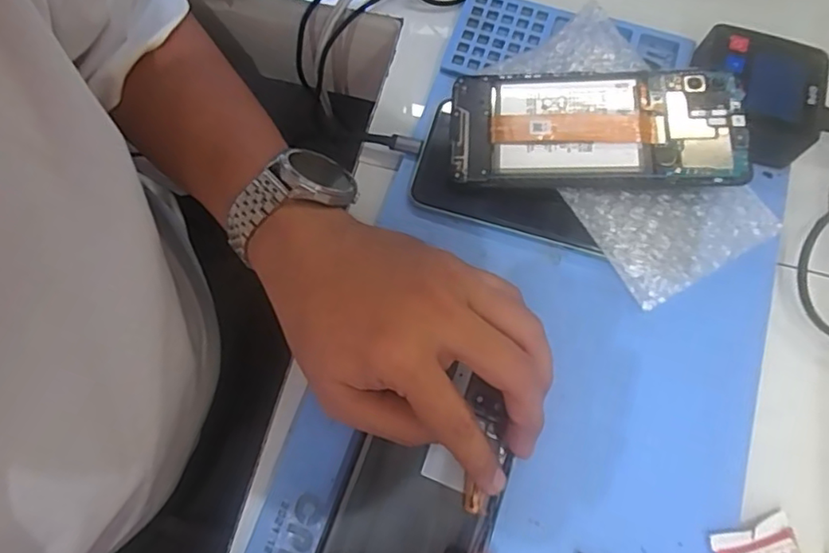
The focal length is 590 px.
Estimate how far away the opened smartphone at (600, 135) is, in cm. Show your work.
Edge pixels: (451, 129), (747, 127)
True size across the view ≈ 16.9 cm
Size in the image = √((747 − 451)² + (129 − 127)²) = 296 px
Distance from the camera = focal length × true size ÷ size in the image = 590 × 16.9 ÷ 296 = 33.7 cm
